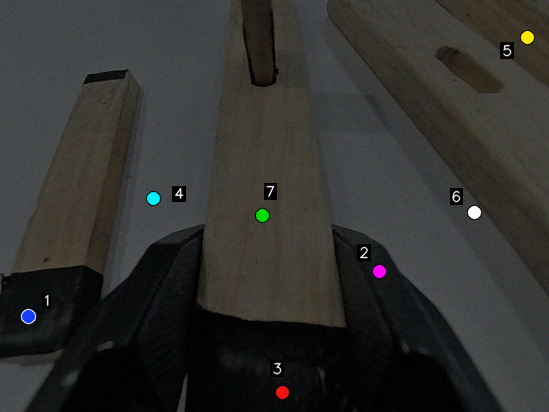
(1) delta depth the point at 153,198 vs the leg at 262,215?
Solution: 2.2 cm
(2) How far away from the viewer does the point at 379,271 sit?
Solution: 6.4 cm
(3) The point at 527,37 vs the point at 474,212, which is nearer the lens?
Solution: the point at 474,212
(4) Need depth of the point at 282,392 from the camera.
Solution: 6.2 cm
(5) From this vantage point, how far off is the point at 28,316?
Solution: 7.4 cm
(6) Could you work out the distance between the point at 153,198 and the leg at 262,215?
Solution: 5.2 cm
